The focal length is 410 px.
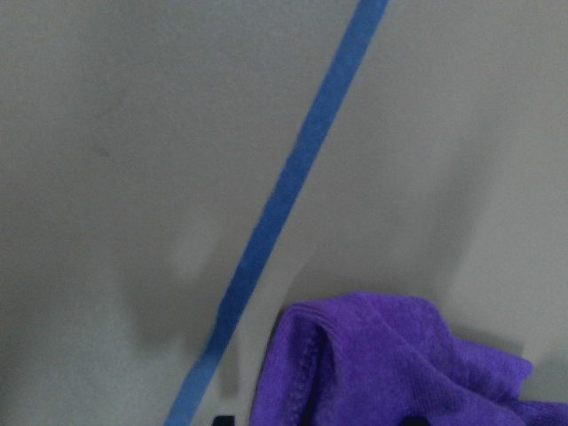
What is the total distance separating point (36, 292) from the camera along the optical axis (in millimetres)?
140

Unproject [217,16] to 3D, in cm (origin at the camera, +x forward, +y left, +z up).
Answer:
(13.3, 2.2, 6.3)

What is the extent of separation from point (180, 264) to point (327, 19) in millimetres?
101

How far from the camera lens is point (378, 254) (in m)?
0.170

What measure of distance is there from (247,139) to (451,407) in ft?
0.401

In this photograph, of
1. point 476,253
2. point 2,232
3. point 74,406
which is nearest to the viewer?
point 2,232

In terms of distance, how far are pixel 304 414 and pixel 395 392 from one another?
3.7cm

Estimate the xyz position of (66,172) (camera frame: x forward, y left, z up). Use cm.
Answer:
(13.3, 7.1, 1.3)

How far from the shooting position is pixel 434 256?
17.8 cm

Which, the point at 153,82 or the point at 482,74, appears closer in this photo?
the point at 153,82

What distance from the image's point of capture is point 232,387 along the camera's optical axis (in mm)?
169

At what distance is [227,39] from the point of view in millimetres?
135

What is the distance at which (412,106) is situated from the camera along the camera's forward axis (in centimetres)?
15.8

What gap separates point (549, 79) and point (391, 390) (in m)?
0.141

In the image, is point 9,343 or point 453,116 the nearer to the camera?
point 9,343

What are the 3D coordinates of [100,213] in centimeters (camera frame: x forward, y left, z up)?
(13.9, 6.2, -0.1)

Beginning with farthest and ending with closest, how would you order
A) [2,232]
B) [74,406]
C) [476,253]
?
[476,253] → [74,406] → [2,232]

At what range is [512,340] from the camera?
202 mm

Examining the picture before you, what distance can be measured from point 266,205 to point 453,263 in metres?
0.089

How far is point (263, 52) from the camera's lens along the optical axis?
139 millimetres

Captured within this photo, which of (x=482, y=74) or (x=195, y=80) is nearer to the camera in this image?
(x=195, y=80)

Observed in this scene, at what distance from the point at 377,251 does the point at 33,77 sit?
136mm

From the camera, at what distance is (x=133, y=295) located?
0.487ft
